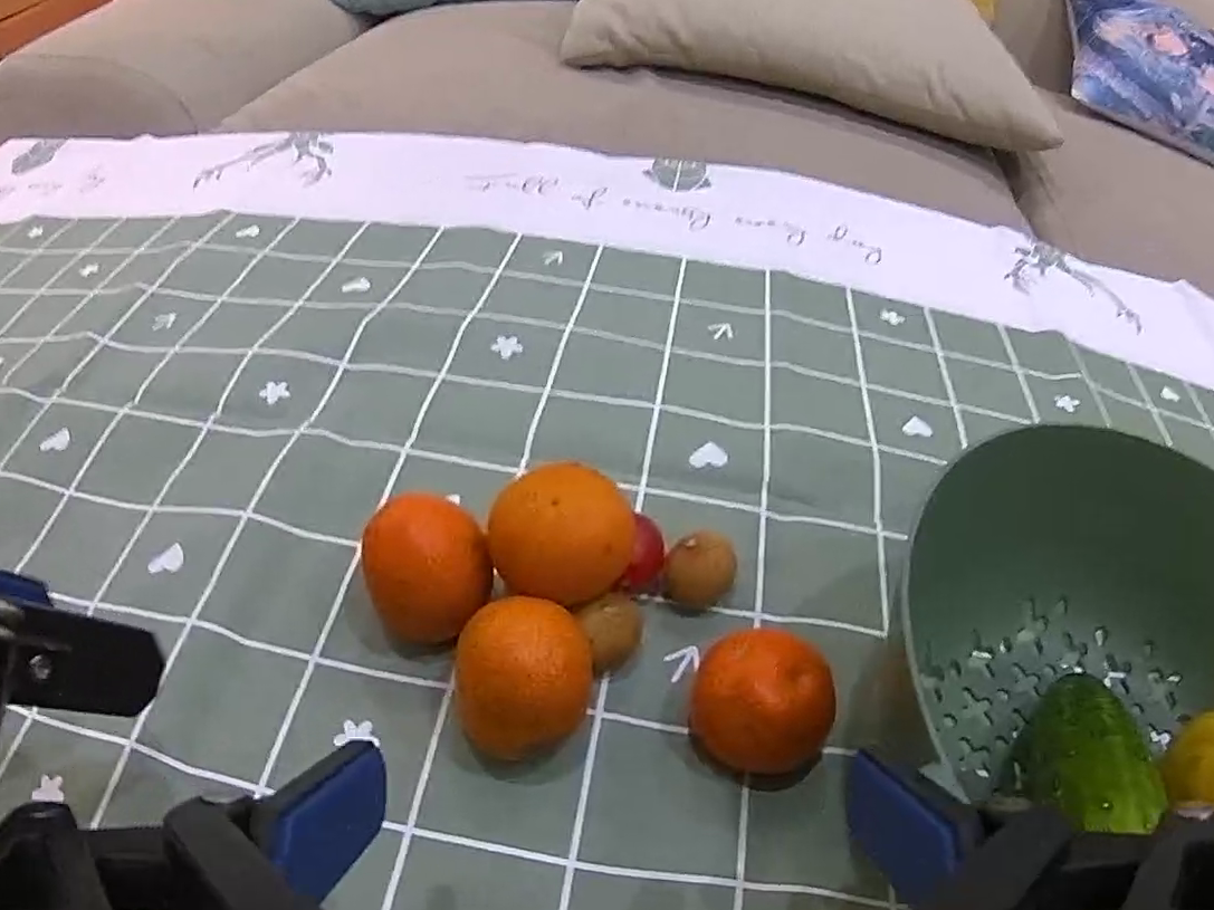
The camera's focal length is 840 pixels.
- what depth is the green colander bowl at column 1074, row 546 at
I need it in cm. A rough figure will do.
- Approximately 27 centimeters.
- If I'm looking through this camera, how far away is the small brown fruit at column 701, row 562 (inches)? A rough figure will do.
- Approximately 11 inches.
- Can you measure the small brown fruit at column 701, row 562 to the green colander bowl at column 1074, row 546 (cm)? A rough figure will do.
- Approximately 14 centimeters.
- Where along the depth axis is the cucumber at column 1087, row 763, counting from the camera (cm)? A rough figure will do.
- Approximately 17 centimeters.
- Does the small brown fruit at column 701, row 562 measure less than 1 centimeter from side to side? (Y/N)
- N.
